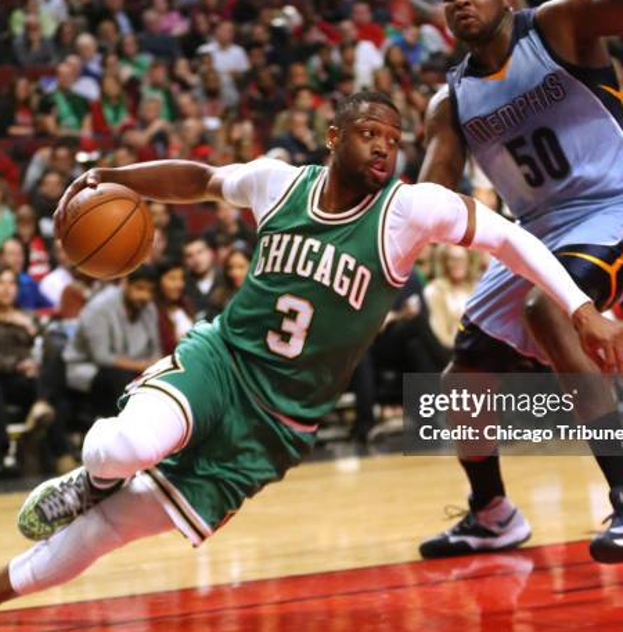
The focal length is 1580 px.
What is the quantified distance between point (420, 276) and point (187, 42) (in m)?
5.10

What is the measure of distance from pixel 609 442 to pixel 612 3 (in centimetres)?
141

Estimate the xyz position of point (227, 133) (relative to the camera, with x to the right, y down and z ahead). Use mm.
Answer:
(-647, -1406, 12155)

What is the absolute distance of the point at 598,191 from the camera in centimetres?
531

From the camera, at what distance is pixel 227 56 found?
14.5 meters

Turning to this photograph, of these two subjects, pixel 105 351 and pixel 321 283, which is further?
pixel 105 351

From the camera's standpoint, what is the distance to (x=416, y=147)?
12505mm

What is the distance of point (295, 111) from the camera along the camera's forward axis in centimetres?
1262

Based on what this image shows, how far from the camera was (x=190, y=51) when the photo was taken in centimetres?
1460

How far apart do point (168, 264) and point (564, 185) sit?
14.3 feet

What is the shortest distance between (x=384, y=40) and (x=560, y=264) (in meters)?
11.2

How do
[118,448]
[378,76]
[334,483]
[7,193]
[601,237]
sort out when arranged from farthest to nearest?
[378,76] > [7,193] > [334,483] > [601,237] > [118,448]

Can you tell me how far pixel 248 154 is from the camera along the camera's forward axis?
11.6m

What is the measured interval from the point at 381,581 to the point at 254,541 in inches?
44.1

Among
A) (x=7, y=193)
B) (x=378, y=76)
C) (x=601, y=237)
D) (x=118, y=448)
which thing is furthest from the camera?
(x=378, y=76)

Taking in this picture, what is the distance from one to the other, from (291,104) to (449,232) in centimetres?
912

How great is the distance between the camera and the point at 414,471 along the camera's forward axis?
27.8ft

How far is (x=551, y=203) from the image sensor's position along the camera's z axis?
5.40 m

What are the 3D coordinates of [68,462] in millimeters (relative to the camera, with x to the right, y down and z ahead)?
(-1384, 832, 9029)

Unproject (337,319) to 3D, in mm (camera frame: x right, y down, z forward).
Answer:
(73, 10, 4490)

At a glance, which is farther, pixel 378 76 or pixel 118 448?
pixel 378 76

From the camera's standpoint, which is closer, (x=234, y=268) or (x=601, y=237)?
(x=601, y=237)

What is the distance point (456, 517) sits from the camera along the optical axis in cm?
649
